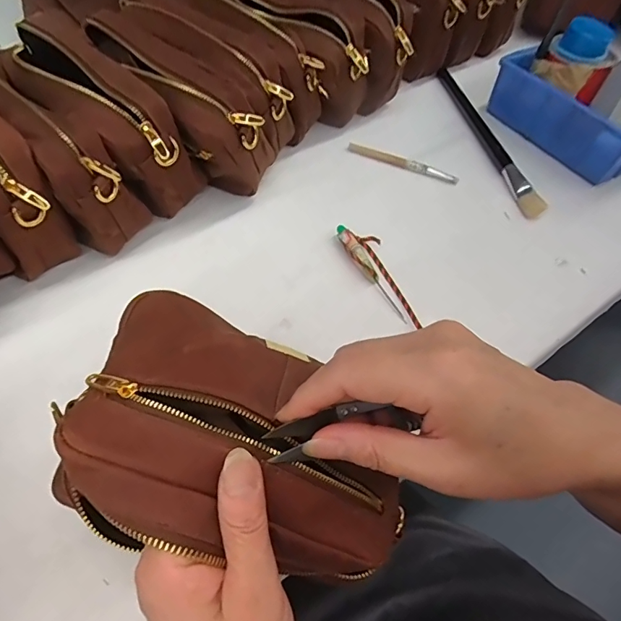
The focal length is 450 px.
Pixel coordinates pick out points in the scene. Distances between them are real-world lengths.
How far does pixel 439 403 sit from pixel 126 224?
331 mm

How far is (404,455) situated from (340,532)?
0.061m

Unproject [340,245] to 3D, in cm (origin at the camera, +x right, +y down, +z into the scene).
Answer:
(2.9, -6.0, 44.3)

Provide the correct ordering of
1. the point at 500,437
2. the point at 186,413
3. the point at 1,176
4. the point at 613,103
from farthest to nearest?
the point at 613,103, the point at 1,176, the point at 186,413, the point at 500,437

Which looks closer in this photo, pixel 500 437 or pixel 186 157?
pixel 500 437

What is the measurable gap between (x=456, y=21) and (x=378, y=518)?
0.636m

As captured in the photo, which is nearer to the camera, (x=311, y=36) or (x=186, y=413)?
(x=186, y=413)

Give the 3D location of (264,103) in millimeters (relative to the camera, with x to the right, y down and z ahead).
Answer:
(-43, -190, 437)

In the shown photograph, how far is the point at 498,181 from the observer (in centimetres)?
54.3

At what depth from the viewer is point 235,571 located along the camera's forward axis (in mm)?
176

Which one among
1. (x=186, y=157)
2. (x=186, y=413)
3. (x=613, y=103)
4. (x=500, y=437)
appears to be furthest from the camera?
(x=613, y=103)

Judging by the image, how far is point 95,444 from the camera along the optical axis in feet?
0.602

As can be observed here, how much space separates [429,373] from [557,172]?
512mm

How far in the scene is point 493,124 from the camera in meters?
0.618

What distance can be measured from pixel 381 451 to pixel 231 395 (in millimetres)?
74

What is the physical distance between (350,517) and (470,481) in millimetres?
69

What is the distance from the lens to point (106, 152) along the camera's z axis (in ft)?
1.173

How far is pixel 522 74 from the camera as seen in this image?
57.9cm

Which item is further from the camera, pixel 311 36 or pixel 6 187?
pixel 311 36

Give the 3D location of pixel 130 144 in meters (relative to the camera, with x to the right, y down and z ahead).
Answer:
(-0.142, -0.129, 0.364)

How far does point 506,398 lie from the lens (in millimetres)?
172

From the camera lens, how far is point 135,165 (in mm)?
380

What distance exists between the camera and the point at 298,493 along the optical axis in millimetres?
205
